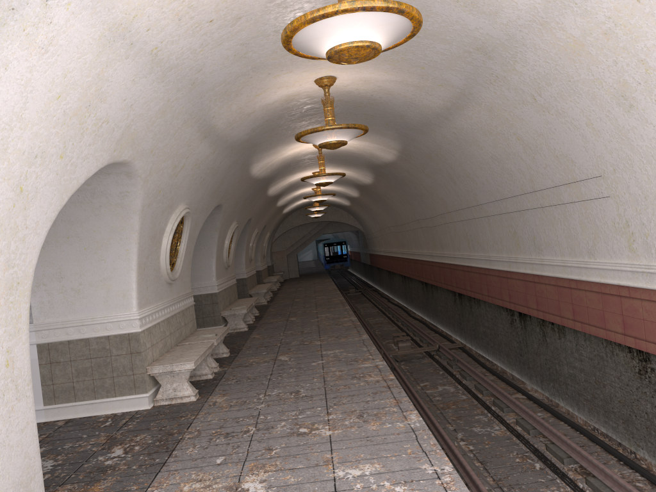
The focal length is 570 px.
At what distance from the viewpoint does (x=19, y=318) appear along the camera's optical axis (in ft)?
14.0

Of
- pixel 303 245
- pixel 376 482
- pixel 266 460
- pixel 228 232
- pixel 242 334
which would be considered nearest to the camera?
pixel 376 482

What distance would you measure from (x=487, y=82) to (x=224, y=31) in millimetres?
3129

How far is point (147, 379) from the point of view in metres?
7.21

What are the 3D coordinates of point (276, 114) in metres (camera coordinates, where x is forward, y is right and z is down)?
(8.83, -0.80, -2.05)

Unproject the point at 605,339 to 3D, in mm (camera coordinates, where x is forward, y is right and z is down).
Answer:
(6916, 3381, 1135)

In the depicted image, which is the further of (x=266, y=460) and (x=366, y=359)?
(x=366, y=359)

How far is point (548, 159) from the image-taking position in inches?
273

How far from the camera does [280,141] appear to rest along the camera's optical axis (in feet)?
36.3

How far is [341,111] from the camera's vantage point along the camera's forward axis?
9.62 m

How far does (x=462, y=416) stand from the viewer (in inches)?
352

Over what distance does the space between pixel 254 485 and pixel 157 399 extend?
3.24 metres

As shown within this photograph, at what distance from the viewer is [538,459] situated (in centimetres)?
694

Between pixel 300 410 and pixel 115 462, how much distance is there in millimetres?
1960

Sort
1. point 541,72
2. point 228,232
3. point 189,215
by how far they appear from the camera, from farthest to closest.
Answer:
point 228,232 > point 189,215 > point 541,72

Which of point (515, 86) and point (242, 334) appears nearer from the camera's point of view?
point (515, 86)

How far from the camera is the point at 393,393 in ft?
21.5

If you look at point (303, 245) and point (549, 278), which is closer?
point (549, 278)

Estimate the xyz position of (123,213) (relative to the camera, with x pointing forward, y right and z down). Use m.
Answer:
(6.75, -2.42, -0.39)

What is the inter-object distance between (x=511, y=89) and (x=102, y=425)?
19.8ft

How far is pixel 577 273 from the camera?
23.6 feet

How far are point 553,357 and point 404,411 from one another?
379cm

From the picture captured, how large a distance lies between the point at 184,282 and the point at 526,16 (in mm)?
7016
